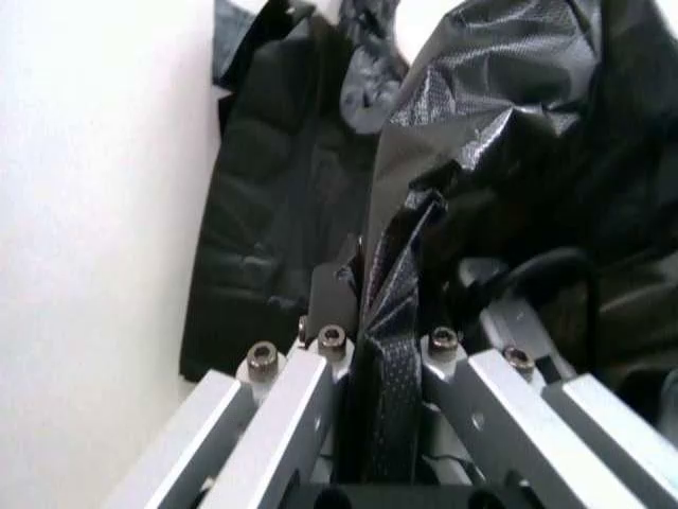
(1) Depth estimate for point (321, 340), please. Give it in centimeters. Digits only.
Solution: 9.6
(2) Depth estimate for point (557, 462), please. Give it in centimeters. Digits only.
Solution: 5.9
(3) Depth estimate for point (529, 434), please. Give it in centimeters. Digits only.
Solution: 6.4
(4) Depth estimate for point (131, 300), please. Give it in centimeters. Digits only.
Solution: 37.8
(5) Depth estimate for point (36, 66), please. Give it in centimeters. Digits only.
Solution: 30.3
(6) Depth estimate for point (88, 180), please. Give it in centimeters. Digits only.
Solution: 33.7
